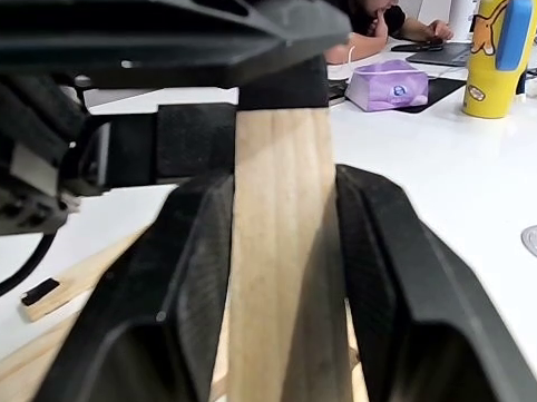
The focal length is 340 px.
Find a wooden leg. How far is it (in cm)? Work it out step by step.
Pixel: (286, 260)
Edge pixels: (233, 237), (339, 237)
Span in the image = 339 - 233 = 106 px
Actual span ≈ 2.7 cm
Distance from the camera = focal length · actual span / span in the image = 340 · 2.7 / 106 = 8.7 cm
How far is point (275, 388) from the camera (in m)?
0.076
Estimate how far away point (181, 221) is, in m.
0.067
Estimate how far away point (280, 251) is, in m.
0.085
